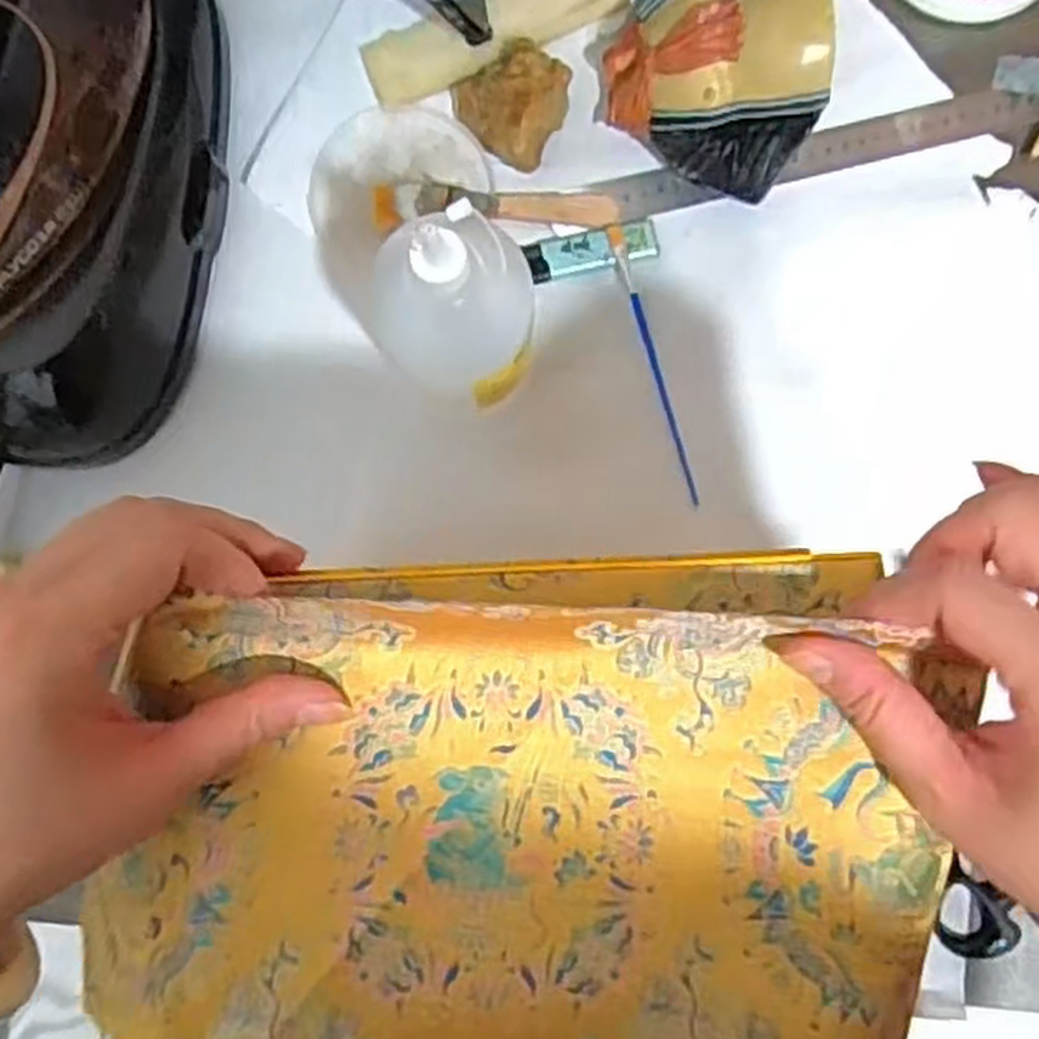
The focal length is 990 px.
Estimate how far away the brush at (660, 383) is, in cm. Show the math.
Edges: (614, 226), (691, 503)
True size across the line of sight ≈ 16.1 cm
Apparent size = √((691 - 614)² + (503 - 226)²) = 288 px
Depth = focal length × true size / apparent size = 990 × 16.1 / 288 = 55.3 cm
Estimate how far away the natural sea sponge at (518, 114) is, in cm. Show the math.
Edges: (546, 52), (485, 149)
True size across the line of sight ≈ 6.4 cm
Apparent size = √((546 - 485)² + (149 - 52)²) = 115 px
Depth = focal length × true size / apparent size = 990 × 6.4 / 115 = 55.1 cm
